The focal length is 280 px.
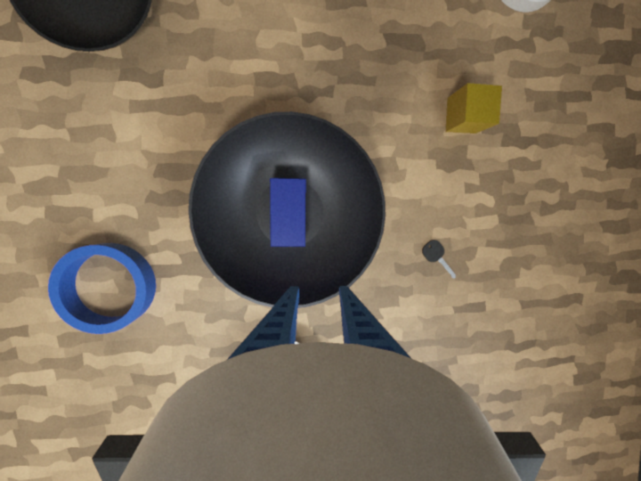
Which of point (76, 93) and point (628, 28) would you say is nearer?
point (76, 93)

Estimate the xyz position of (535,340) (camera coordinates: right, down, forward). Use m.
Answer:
(0.296, 0.138, 0.391)

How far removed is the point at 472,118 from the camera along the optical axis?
0.31 metres

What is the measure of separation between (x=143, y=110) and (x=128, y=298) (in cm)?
21.3

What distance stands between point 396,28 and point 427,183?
0.597ft

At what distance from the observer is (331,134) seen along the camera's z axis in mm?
293

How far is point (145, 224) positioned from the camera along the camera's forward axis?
322 millimetres

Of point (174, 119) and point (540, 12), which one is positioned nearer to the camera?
point (174, 119)

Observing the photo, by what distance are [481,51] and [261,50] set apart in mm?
263

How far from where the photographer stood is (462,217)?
0.36 metres

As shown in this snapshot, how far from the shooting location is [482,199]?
363 millimetres

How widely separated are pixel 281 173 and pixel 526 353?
1.336 feet

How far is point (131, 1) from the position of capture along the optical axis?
29.6 cm

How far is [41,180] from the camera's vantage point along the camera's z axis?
30.7cm

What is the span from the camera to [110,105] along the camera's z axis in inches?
12.08

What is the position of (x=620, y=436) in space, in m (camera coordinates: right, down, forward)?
(0.445, 0.291, 0.422)
